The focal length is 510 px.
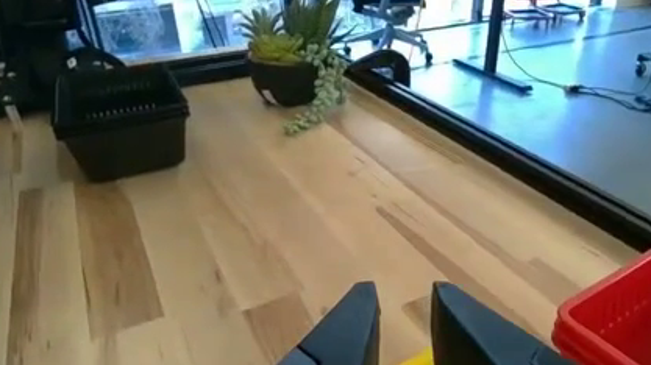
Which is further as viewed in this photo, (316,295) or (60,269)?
(60,269)

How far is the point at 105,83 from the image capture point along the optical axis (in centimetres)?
57.0

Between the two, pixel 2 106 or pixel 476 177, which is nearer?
pixel 476 177

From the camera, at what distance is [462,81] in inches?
127.73

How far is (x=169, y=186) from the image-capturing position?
18.05 inches

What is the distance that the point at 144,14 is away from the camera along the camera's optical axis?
3.419 m

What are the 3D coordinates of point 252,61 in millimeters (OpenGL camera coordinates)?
(-84, 139, -608)

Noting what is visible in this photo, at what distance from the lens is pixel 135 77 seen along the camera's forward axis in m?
0.582

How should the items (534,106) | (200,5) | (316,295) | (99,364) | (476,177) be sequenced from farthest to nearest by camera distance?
(200,5) > (534,106) > (476,177) > (316,295) > (99,364)

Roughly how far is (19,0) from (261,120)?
242 mm

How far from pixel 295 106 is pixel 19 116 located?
1.034 feet

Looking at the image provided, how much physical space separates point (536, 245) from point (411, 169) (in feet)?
0.472

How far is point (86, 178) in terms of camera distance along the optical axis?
18.72 inches

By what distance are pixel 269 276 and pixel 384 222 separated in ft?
0.342

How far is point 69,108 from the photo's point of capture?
0.527 meters

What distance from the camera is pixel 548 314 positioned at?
0.301 metres

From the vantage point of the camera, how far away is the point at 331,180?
0.457 metres

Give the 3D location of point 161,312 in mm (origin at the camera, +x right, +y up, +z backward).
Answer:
(-102, -82, -320)

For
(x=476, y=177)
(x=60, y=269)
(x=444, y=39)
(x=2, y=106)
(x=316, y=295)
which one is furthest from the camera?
(x=444, y=39)

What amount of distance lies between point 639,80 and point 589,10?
1877mm

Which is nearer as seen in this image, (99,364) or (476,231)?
(99,364)

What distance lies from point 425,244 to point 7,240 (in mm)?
313

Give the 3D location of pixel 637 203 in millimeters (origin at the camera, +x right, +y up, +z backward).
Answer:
(1233, -82, -1916)
